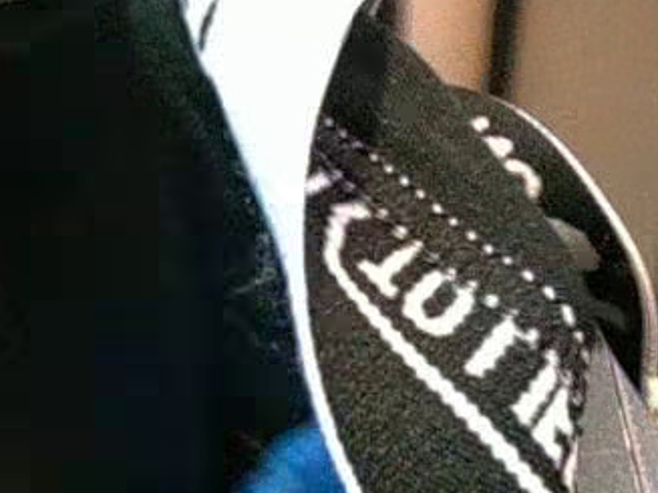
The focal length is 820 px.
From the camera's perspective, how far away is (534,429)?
7.1 centimetres

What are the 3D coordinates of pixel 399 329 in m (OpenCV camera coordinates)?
(0.006, 0.007, 0.073)

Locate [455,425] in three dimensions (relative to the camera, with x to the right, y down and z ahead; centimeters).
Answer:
(1.1, 1.5, 6.9)

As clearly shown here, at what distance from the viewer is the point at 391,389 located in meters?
0.070

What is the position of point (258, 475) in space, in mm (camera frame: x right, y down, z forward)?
(-41, 137, 504)

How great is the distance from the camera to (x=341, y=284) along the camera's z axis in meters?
0.074

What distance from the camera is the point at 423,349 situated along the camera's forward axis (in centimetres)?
7.3

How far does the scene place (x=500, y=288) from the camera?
0.079 meters

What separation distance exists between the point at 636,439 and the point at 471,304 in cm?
2.0

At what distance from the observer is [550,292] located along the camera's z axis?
8.0 cm

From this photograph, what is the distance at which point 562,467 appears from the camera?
0.070 metres

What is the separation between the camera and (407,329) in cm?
7.4

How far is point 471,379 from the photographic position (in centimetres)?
7.2

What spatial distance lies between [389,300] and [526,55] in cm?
90.6
